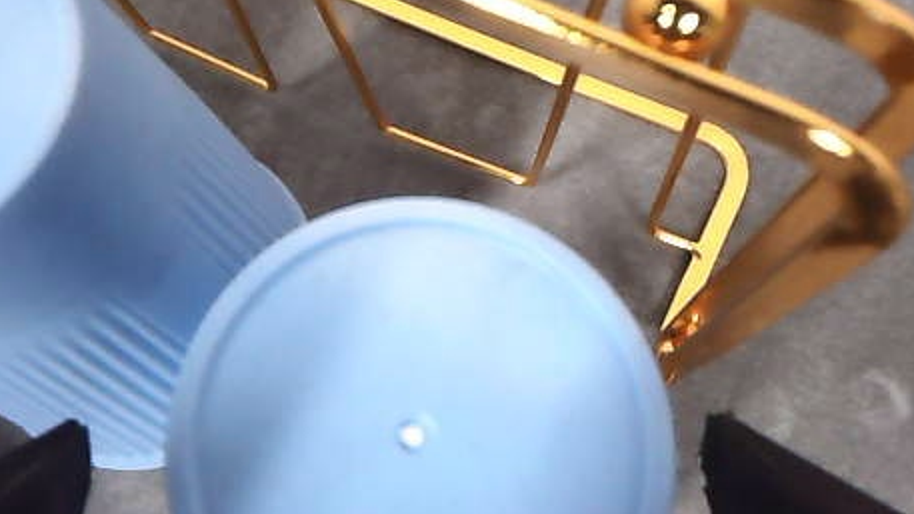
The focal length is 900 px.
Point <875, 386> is 0.0 inches above the floor.
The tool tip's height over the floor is 4.6 inches.
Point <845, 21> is 6.5 inches above the floor.
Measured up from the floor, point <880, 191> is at 6.1 inches.
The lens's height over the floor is 9.6 inches.
